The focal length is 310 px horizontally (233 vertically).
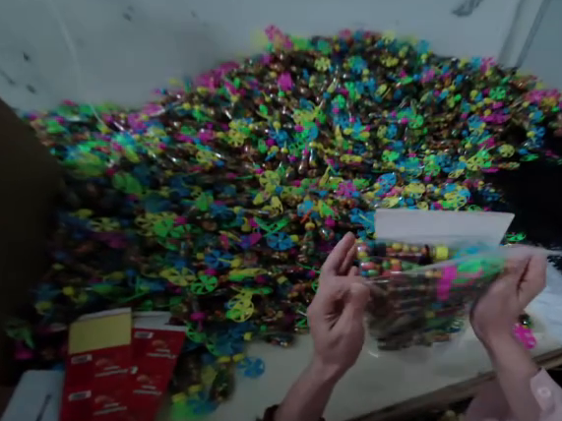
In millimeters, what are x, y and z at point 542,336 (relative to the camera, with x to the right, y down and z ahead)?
(446, 281, 403)

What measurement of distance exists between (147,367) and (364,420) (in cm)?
33.8

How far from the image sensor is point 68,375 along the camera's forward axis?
52.4 centimetres

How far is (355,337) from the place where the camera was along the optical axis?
237mm

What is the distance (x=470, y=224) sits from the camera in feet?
0.748

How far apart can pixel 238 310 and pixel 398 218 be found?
0.343 meters

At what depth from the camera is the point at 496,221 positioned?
0.218 m

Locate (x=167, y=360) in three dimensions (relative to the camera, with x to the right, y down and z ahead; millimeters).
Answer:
(-170, 297, 494)

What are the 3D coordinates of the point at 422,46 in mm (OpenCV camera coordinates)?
(416, -626, 977)

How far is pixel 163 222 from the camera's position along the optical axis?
66.1 centimetres

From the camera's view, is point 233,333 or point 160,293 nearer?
point 233,333

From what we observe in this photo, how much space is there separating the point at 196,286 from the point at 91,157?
1.830 feet

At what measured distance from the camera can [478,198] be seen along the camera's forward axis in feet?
2.266

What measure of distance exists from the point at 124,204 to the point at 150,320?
339 millimetres

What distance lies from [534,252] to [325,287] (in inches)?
7.48

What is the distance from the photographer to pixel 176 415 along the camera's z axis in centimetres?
44.6

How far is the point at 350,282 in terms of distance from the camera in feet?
0.791

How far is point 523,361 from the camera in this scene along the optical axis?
207mm

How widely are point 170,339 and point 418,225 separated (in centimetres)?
46.0
